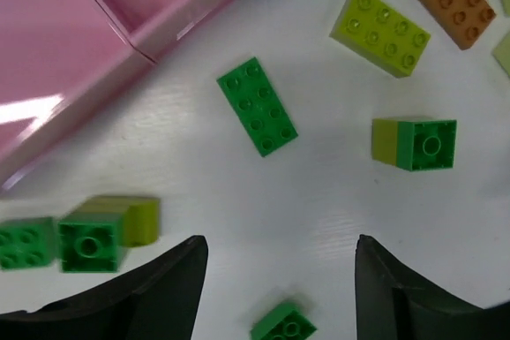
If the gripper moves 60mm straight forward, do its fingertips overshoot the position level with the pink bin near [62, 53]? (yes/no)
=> no
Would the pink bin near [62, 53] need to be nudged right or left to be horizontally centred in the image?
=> right
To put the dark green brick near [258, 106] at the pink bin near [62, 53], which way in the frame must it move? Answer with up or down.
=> up
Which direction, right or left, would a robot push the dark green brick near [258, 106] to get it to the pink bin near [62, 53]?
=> left
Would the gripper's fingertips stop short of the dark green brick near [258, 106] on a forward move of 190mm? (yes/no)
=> no
